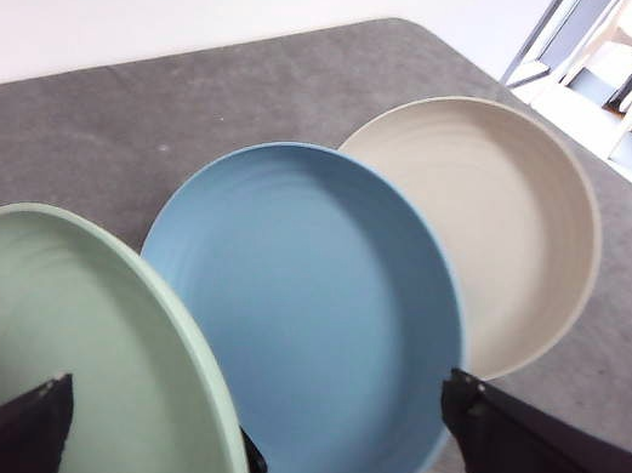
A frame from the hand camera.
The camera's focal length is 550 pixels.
> The distance from the gripper fingertips to the green plate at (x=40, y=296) is what?
(1) 304 mm
(2) 154 mm
(2) 154 mm
